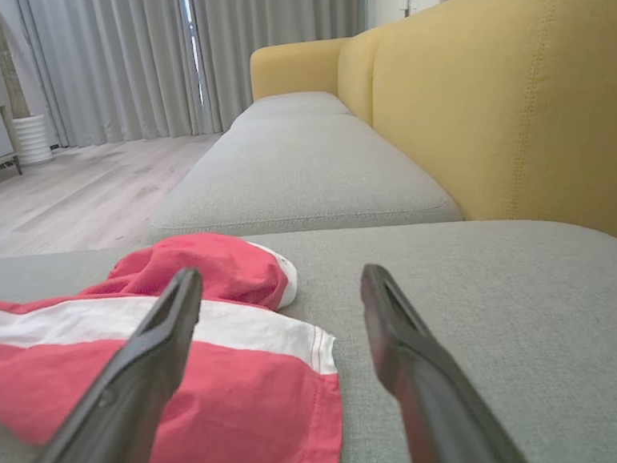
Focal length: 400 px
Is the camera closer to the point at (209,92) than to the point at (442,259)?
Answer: no
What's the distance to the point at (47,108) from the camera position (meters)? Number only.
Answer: 3.52
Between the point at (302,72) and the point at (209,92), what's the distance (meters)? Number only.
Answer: 1.25
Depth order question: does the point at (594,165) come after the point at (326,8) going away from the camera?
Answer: no
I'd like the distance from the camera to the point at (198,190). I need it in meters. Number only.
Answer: 0.74
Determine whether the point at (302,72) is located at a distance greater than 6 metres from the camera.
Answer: no
